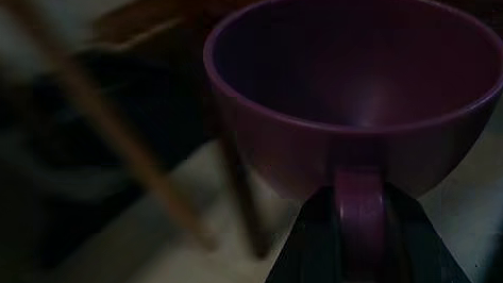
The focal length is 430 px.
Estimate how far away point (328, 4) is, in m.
0.153
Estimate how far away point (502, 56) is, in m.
0.118
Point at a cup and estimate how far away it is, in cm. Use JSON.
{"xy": [356, 89], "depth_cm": 17.7}
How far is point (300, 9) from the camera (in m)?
0.148
